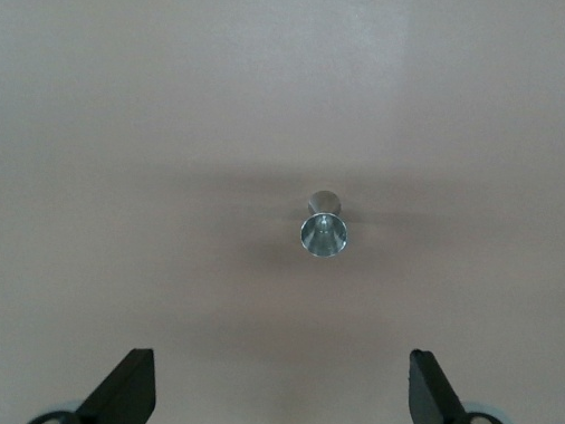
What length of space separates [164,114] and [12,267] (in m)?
0.31

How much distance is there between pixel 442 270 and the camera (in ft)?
1.81

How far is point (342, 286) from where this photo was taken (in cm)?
57.2

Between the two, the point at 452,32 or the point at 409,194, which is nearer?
the point at 452,32

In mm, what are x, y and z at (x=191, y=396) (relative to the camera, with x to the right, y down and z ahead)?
(-130, 266, 642)

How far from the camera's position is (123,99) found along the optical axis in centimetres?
53.4

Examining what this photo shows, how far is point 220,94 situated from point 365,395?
0.46 meters

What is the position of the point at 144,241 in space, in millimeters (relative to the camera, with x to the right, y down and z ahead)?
(-180, 38, 583)

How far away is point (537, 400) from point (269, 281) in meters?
0.41

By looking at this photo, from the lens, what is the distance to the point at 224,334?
23.97 inches

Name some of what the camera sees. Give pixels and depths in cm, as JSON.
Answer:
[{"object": "metal jigger", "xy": [322, 224], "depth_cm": 43.7}]

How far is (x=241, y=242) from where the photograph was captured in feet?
1.87

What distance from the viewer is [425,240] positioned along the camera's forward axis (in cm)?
54.3

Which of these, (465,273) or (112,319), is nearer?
(465,273)

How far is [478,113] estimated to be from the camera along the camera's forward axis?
494 millimetres

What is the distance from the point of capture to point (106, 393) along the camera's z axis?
128mm

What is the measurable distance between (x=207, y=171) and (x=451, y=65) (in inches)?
12.62

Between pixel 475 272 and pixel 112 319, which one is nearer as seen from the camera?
pixel 475 272
